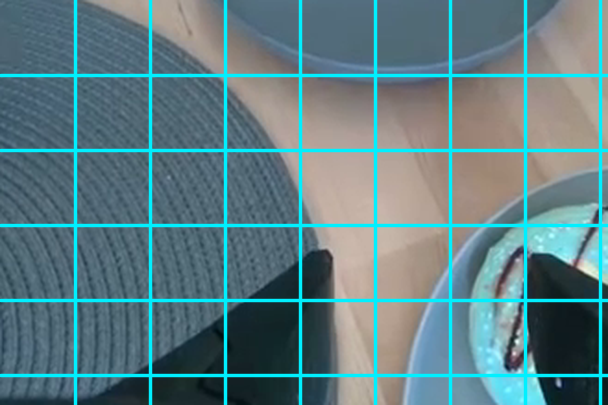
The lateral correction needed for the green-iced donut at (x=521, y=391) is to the right.
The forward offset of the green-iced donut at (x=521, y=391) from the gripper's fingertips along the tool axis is 2.2 inches.
